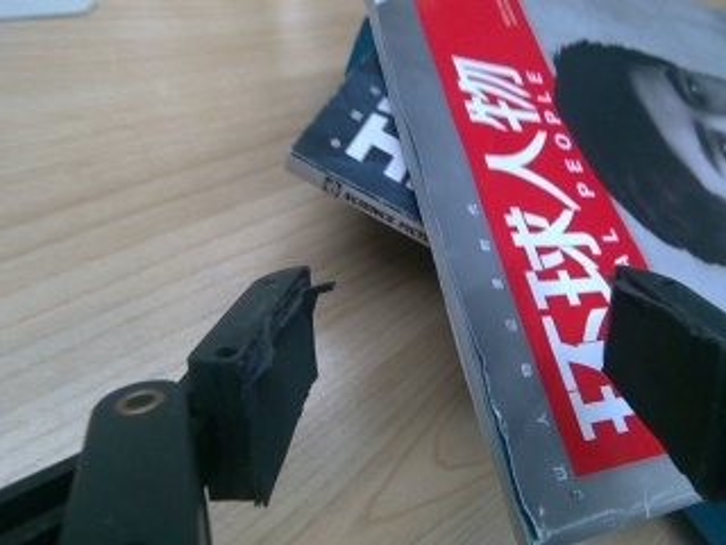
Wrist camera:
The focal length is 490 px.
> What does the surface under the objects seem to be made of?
It seems to be made of light-coloured wood, or something with a wood-grain finish.
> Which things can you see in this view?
I can see a magazine with a red and grey cover, a dark blue magazine or book beneath it, a bit of something teal under the pile, a pale object at the top left corner, a wood-grain surface and my black gripper fingers.
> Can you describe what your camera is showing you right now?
I'm looking down at a small pile of magazines or books on a light wood-grain surface. The top one has a grey cover with a red band, white Chinese characters and part of a person's face, and a dark blue one sticks out from under it. My two black gripper fingers are in the foreground, with the right one in front of the top cover.
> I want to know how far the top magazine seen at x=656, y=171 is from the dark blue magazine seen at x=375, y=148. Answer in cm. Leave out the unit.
10.1
